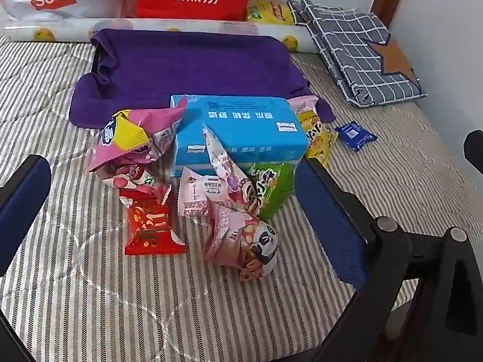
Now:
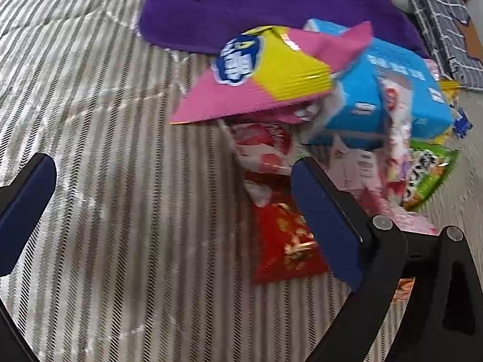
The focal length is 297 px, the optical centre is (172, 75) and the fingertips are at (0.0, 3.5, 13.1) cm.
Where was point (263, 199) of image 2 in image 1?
[127, 205]
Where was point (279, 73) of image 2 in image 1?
[124, 136]
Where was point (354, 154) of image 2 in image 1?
[203, 178]
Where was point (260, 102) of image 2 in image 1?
[117, 153]
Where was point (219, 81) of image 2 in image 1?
[103, 144]
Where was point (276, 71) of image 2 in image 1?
[123, 135]
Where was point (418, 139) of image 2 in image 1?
[266, 162]
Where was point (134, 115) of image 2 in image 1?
[65, 169]
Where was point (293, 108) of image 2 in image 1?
[143, 154]
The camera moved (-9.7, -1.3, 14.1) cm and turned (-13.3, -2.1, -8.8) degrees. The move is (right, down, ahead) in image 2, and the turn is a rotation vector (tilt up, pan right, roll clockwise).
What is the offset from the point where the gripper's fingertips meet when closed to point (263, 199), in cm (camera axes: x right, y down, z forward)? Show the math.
Same point in image 1: (127, 205)
Lens distortion: too large to triangulate
Estimated depth: about 14.6 cm
Right of the camera: about 4.9 cm
Down from the camera: about 6.7 cm
From the fingertips = (right, down, depth) - fingertips = (4.9, 6.7, 14.6) - (0.0, 3.5, 13.1) = (4.9, 3.2, 1.5) cm
Between the fingers? no
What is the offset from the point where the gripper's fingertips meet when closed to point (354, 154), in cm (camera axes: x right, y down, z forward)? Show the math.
Same point in image 1: (203, 178)
Lens distortion: too large to triangulate
Estimated depth: about 17.5 cm
Right of the camera: about 12.8 cm
Down from the camera: about 5.6 cm
From the fingertips = (right, down, depth) - fingertips = (12.8, 5.6, 17.5) - (0.0, 3.5, 13.1) = (12.8, 2.1, 4.4) cm
Between the fingers? no
